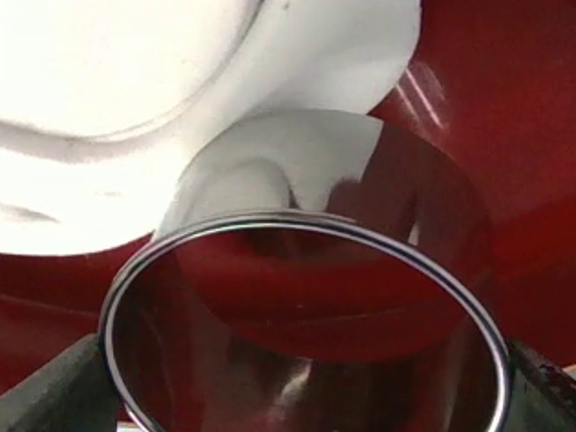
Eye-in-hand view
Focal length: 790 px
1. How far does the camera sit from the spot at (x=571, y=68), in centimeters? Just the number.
15.4
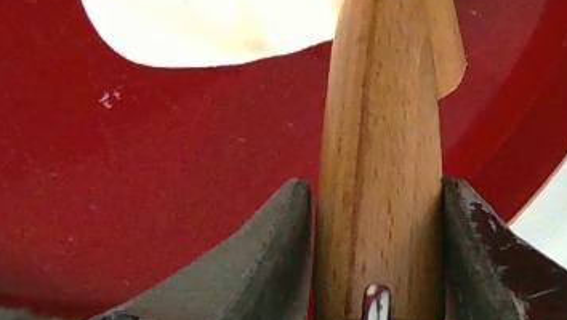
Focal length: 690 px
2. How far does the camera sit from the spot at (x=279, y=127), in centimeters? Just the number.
23.0
